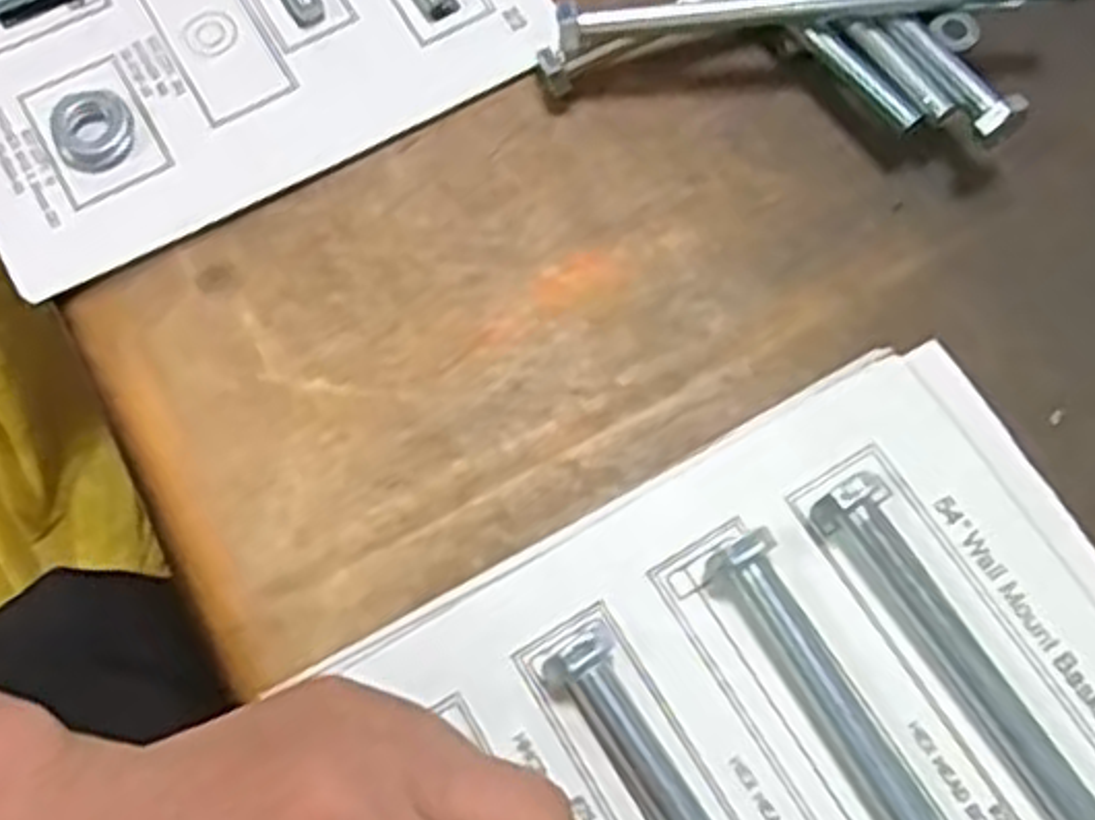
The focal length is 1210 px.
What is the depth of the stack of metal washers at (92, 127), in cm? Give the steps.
Opposite edges: (50, 130), (135, 130)
Actual span ≈ 2.6 cm
Span in the image = 135 - 50 = 85 px
Depth = focal length * actual span / span in the image = 1210 * 2.6 / 85 = 37.0 cm
